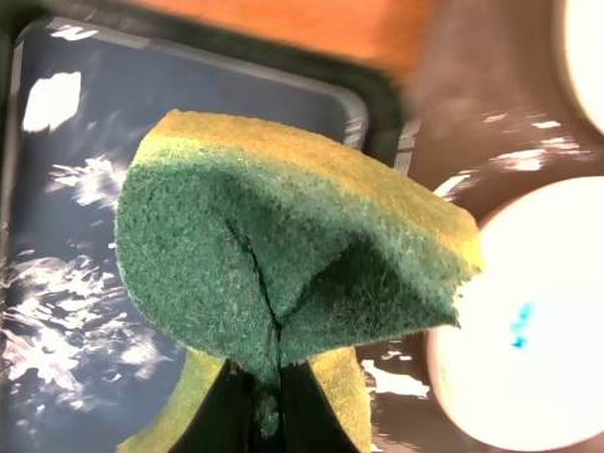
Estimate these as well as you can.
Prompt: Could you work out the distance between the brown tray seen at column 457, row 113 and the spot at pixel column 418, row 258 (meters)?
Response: ~0.184m

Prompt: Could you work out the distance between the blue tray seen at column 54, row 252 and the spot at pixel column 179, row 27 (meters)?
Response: ~0.126m

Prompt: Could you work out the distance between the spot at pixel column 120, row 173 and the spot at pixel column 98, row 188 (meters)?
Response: ~0.013m

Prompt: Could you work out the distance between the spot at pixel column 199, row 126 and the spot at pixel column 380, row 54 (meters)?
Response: ~0.158m

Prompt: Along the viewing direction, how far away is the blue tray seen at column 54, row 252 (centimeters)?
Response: ~19.6cm

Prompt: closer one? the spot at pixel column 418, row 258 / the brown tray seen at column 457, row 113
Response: the spot at pixel column 418, row 258

